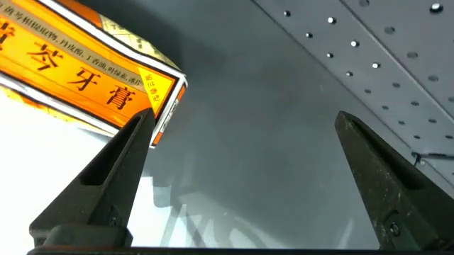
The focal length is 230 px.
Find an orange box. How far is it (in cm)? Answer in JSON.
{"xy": [79, 64], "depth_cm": 14.0}
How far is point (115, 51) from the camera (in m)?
0.14
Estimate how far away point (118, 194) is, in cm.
8.4
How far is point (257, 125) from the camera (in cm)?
18.7
